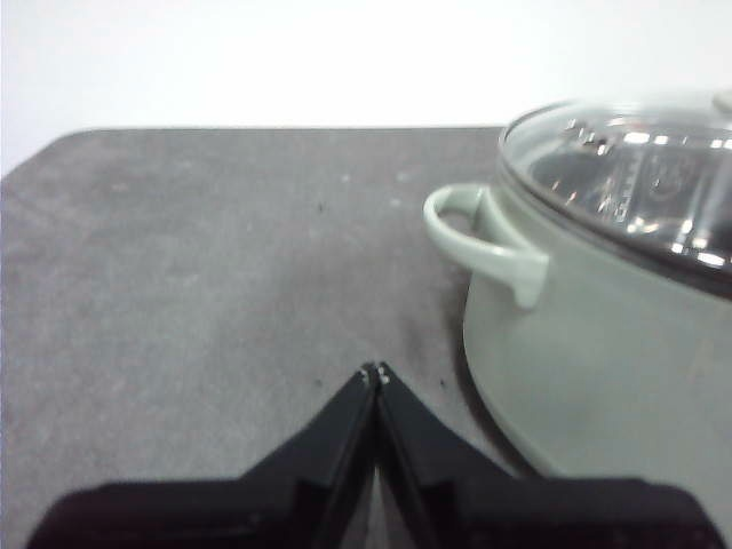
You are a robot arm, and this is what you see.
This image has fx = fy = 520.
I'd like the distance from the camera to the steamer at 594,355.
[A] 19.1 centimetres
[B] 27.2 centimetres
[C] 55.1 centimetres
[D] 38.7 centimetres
[A]
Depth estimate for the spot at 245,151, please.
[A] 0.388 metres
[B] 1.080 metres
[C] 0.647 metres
[C]
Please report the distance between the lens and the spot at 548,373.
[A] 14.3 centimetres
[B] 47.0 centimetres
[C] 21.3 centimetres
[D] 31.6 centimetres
[C]
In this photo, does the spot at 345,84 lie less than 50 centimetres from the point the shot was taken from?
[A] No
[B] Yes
[A]
